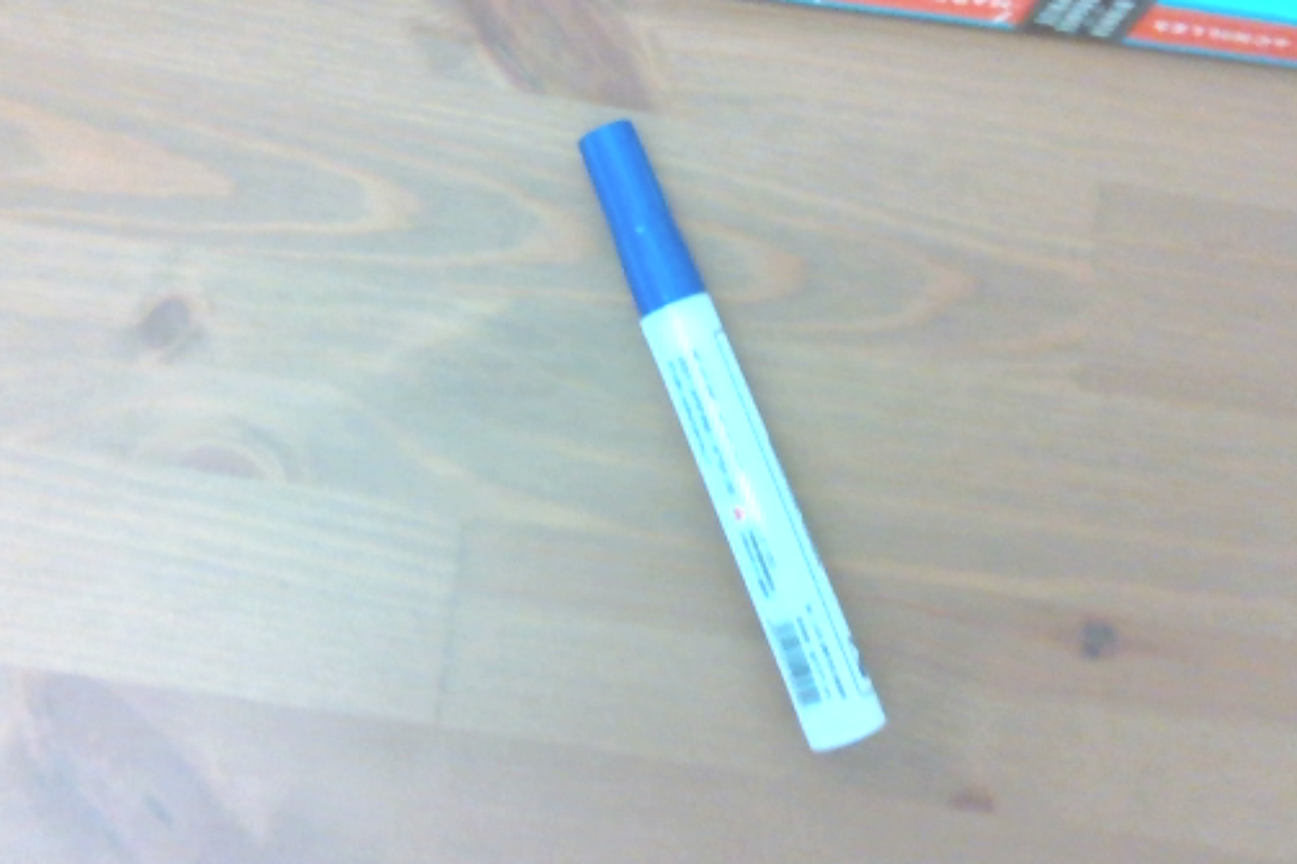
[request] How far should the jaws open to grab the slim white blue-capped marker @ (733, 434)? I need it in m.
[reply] ~0.015 meters
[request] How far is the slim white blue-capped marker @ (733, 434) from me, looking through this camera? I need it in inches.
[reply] ~12.5 inches
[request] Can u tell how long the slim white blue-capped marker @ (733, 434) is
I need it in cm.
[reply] ~13.7 centimeters
